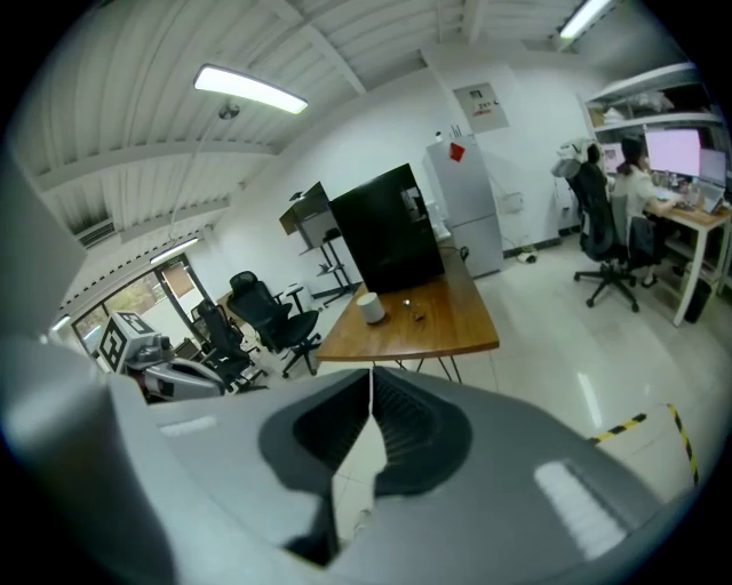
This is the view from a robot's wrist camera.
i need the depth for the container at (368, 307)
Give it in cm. 62 centimeters
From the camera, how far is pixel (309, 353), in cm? 187 centimeters
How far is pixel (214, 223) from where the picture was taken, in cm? 354 centimeters
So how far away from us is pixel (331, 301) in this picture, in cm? 301 centimeters
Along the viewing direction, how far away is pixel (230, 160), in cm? 197 centimeters
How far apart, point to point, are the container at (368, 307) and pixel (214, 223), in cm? 535 centimeters
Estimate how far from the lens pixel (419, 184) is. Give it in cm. 190 centimeters
